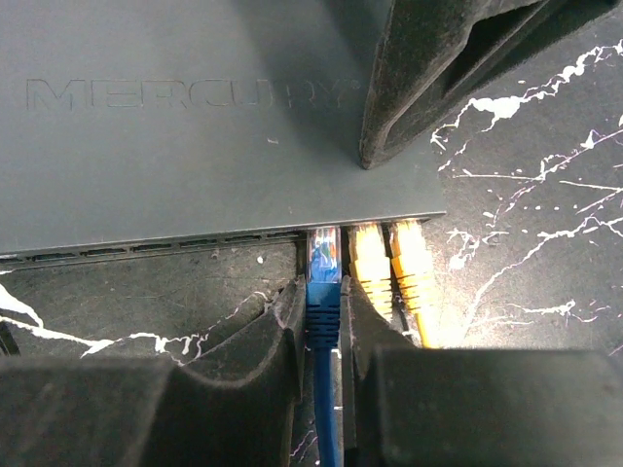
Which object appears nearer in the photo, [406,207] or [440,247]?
[406,207]

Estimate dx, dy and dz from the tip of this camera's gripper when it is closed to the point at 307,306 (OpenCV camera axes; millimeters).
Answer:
(-6, 4, -15)

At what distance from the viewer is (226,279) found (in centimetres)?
15.7

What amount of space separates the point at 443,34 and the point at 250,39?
9.4cm

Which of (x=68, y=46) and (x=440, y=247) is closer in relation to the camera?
(x=68, y=46)

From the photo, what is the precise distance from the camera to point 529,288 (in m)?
0.178

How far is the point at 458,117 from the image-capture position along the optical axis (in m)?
0.194

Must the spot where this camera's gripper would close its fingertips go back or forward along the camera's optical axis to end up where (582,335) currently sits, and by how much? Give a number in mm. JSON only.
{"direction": "forward", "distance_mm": 28}

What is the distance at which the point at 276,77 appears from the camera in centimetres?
15.3

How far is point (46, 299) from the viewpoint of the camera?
0.145 meters

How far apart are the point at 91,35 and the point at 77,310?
0.298 ft

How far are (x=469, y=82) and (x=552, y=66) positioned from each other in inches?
5.00

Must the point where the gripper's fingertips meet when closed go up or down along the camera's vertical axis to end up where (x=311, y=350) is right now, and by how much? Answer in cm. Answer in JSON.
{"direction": "down", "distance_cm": 2.2}

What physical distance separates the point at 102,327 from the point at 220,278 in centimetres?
4.1

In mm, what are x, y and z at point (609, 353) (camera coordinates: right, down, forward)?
(134, 54, 178)

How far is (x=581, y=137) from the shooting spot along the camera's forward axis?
20.5cm

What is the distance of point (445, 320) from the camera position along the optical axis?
168mm

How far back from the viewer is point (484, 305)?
17.3 centimetres

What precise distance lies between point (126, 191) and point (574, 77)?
0.739ft

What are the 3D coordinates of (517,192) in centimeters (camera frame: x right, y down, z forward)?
(9.6, -1.9, 19.0)

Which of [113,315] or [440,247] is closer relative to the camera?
[113,315]

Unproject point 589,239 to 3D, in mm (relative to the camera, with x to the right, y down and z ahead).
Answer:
(133, 3, 191)

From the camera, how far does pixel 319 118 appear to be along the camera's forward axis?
0.500 ft

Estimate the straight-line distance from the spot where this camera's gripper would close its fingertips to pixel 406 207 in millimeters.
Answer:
41
